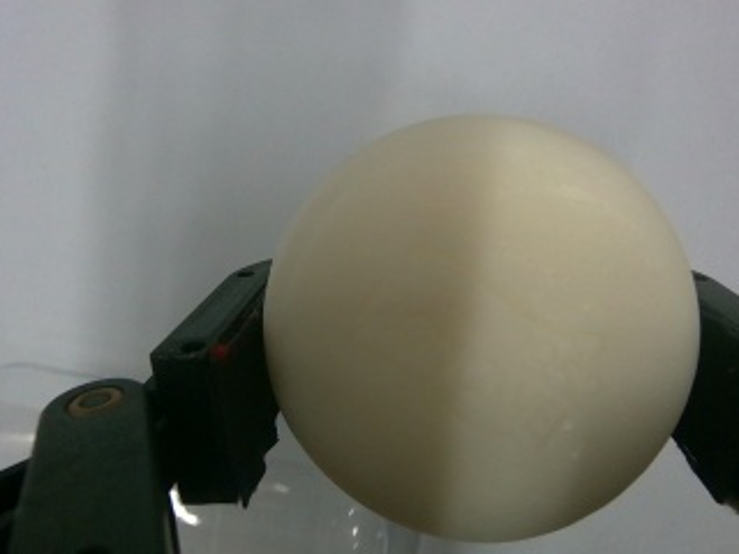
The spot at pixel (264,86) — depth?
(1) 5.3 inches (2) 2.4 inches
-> (1)
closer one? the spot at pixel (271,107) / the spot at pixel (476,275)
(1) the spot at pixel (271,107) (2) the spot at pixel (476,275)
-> (2)
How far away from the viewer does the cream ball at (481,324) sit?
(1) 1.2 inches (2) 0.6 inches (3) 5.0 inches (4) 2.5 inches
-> (4)
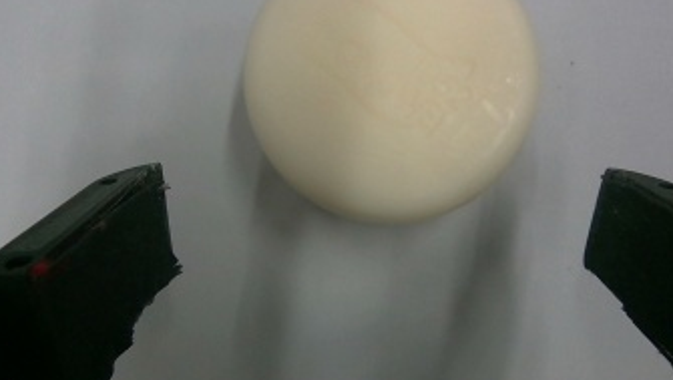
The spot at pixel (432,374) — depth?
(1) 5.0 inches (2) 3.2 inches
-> (1)
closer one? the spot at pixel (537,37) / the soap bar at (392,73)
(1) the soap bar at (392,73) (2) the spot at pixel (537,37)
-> (1)
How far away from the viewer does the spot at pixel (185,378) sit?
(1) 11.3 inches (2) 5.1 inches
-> (2)
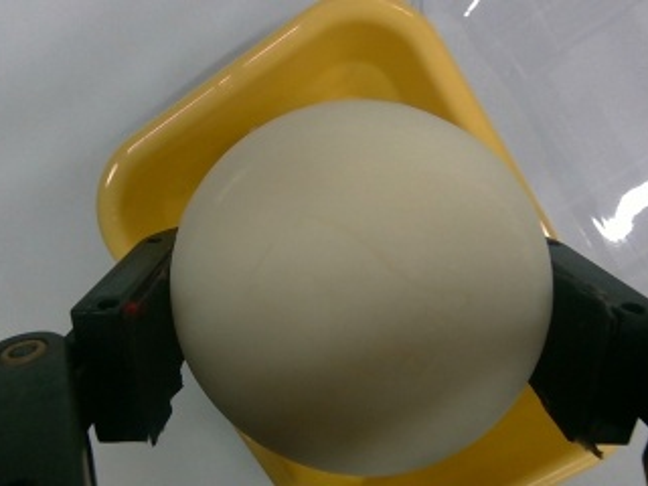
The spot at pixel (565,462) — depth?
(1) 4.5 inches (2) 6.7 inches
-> (1)
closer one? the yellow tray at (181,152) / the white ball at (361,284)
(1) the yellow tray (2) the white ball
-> (2)
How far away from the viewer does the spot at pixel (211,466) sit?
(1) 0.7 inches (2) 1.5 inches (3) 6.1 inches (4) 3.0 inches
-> (3)
